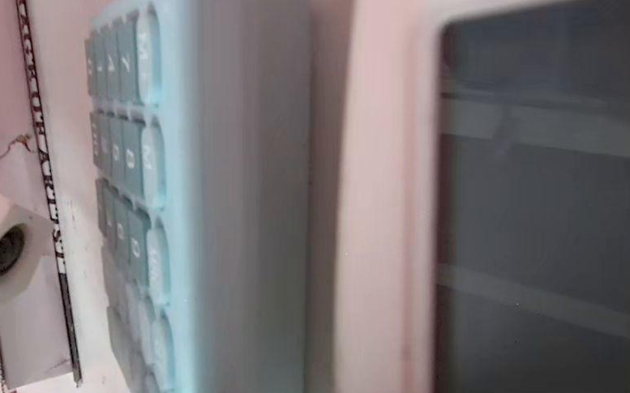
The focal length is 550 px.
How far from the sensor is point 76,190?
0.852 ft

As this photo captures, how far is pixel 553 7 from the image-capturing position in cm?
6.3

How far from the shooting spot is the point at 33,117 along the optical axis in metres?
0.296

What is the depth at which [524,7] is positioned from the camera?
0.065 m

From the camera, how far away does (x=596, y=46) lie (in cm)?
6.0

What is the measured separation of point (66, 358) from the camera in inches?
11.88
